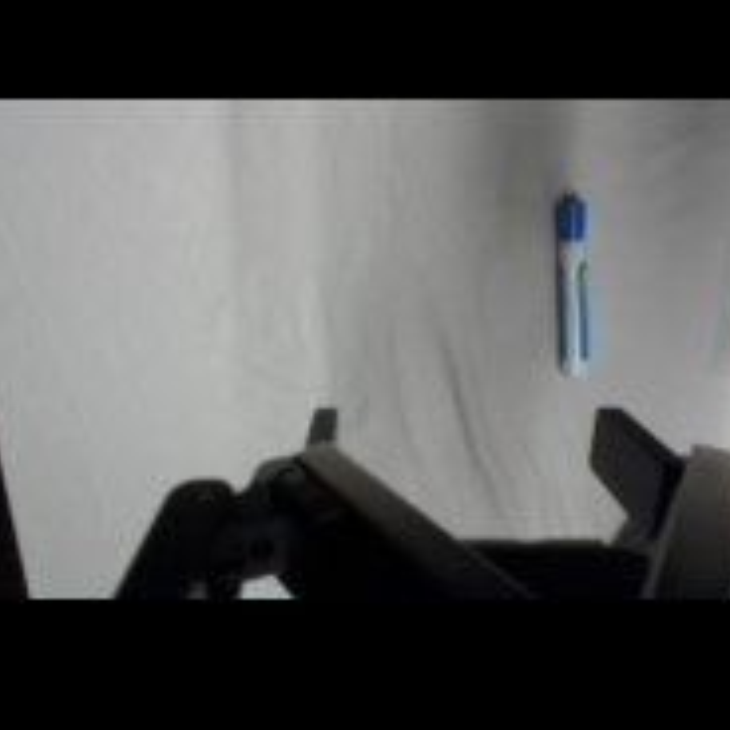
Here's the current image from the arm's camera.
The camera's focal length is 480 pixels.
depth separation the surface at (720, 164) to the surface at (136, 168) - 6 cm
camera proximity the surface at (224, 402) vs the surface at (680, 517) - the surface at (680, 517)
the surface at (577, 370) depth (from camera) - 34 cm
